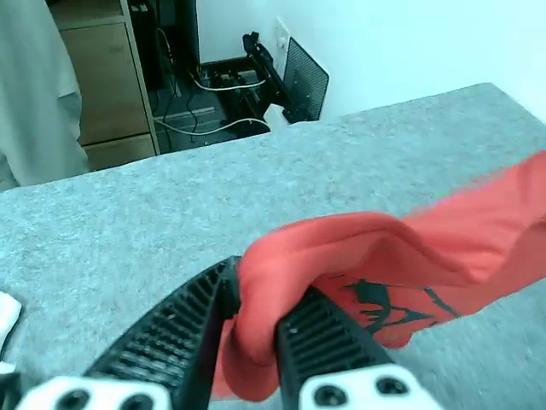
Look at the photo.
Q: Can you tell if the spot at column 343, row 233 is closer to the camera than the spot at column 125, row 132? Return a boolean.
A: True
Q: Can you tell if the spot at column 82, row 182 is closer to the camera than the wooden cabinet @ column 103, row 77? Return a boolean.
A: True
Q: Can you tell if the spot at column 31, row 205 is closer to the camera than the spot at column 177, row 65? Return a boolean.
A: True
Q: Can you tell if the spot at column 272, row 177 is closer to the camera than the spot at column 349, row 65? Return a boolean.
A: True
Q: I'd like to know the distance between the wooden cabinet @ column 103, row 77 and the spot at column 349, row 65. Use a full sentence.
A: From the wooden cabinet @ column 103, row 77 to the spot at column 349, row 65 it is 72.1 cm.
